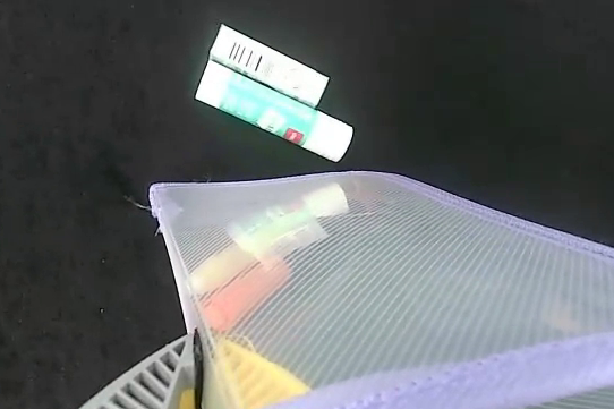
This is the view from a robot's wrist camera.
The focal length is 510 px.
Prompt: What is the longest measurement of the teal-and-white glue stick at (229, 91) (centimetres)? No need to be exact.
Response: Approx. 9 centimetres.

Prompt: How wide is the teal-and-white glue stick at (229, 91), for grasping purposes (centimetres)? No need to be exact.
Response: Approx. 2 centimetres.

Prompt: Give the depth of the teal-and-white glue stick at (229, 91) relative to the camera. Use centimetres. No need to be exact.
Response: Approx. 28 centimetres.

